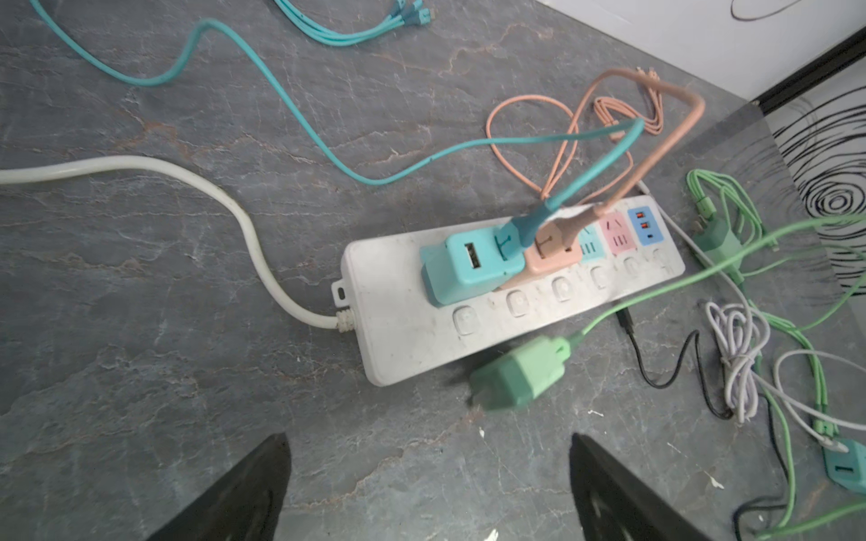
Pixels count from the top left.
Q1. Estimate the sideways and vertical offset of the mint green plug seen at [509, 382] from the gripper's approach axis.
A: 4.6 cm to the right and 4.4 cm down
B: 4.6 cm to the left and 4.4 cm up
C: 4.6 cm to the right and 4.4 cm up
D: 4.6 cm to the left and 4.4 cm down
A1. A

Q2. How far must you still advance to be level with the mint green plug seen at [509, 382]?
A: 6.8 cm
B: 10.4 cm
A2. A

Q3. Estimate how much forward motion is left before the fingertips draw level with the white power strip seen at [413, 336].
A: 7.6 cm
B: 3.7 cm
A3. A

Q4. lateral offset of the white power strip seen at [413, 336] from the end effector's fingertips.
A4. 1.0 cm to the left

